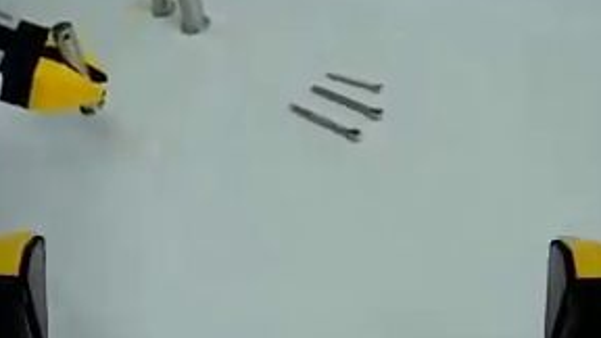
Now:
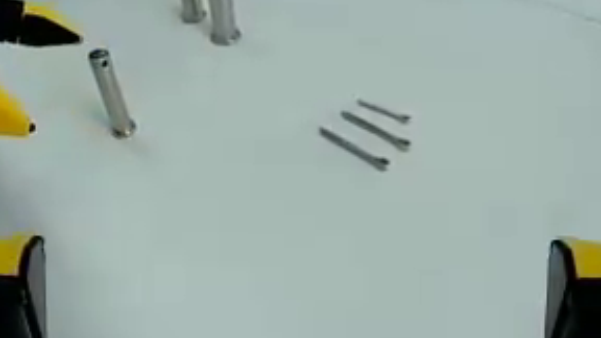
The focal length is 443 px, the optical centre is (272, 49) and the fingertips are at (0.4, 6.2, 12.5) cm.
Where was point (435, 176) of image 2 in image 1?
[408, 144]
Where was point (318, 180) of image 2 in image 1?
[293, 158]
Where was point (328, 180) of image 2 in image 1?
[303, 157]
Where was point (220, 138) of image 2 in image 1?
[194, 124]
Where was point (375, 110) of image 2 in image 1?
[345, 82]
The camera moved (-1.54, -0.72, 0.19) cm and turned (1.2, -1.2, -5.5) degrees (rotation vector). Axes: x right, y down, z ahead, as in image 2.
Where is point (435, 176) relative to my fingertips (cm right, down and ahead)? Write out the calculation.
Same point in image 1: (408, 144)
Lens distortion: too large to triangulate
Depth by eye ≈ 23.6 cm
Right of the camera ≈ 9.3 cm
Down from the camera ≈ 7.3 cm
From the fingertips = (right, down, depth) − fingertips = (9.3, 7.3, 23.6) − (0.4, 6.2, 12.5) = (8.9, 1.1, 11.1) cm
Is that point where the fingertips would close? no
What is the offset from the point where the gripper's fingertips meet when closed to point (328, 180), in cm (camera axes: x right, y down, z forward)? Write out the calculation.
Same point in image 1: (303, 157)
Lens distortion: too large to triangulate
Depth by eye ≈ 24.1 cm
Right of the camera ≈ 3.1 cm
Down from the camera ≈ 7.4 cm
From the fingertips = (right, down, depth) − fingertips = (3.1, 7.4, 24.1) − (0.4, 6.2, 12.5) = (2.7, 1.2, 11.6) cm
Is that point where the fingertips would close? no
